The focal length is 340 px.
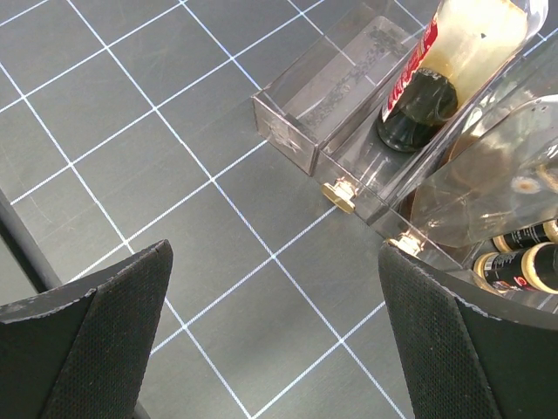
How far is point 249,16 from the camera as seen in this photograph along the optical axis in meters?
0.420

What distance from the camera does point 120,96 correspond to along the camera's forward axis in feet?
1.270

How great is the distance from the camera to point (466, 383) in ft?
0.263

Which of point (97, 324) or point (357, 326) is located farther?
point (357, 326)

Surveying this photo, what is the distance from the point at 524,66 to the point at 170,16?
43.6 centimetres

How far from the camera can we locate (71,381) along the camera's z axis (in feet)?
0.258

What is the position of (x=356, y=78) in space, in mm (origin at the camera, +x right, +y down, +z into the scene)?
(89, -154, 400)

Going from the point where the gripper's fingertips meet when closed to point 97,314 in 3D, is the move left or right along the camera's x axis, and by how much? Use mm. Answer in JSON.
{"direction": "left", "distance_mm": 46}

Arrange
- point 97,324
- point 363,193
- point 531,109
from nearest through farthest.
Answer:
point 97,324 → point 531,109 → point 363,193

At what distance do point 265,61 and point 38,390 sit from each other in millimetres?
397

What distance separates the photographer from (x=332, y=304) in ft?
1.098

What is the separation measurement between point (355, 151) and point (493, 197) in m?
0.187

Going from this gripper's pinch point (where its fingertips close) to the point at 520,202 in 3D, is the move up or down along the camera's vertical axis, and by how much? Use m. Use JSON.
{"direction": "up", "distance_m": 0.022}

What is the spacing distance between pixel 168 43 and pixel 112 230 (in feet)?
0.758

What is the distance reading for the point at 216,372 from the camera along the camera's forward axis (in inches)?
12.45

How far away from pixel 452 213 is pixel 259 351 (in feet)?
0.687

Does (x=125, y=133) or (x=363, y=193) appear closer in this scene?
(x=363, y=193)

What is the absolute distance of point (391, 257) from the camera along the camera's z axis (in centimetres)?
13.4

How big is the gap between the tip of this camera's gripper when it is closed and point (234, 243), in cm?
20.4

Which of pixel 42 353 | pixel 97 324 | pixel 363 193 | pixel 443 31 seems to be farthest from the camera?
pixel 363 193

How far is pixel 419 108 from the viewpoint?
0.986 ft

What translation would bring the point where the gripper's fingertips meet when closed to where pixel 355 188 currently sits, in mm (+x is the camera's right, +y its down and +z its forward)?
(72, -37, 165)

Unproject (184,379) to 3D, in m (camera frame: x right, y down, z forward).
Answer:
(-0.089, 0.157, 0.314)

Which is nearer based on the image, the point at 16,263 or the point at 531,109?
the point at 531,109

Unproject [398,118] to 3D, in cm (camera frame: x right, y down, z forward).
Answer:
(11.4, -8.8, 32.9)

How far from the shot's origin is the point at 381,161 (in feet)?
1.225

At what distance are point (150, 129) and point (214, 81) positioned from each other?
0.092 m
